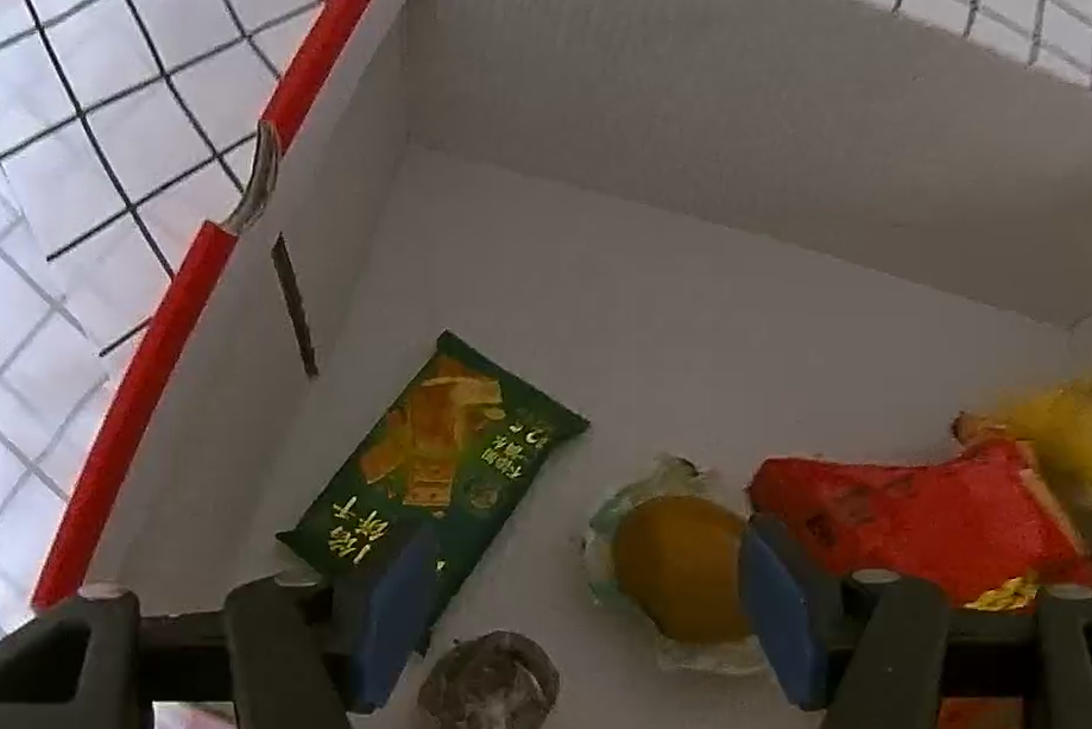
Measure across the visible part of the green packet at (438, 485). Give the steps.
Actual size ≈ 4.7 cm
Edge pixels: (371, 432), (497, 532)
Size in the image = √((497 - 371)² + (532 - 432)²) = 161 px
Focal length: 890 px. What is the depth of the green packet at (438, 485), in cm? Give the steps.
Depth = focal length × actual size / size in the image = 890 × 4.7 / 161 = 26.0 cm
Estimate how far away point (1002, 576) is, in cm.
20.3
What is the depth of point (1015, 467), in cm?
22.1
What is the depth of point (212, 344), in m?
0.175
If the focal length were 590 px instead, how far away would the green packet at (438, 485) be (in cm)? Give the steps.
Depth = focal length × actual size / size in the image = 590 × 4.7 / 161 = 17.2 cm
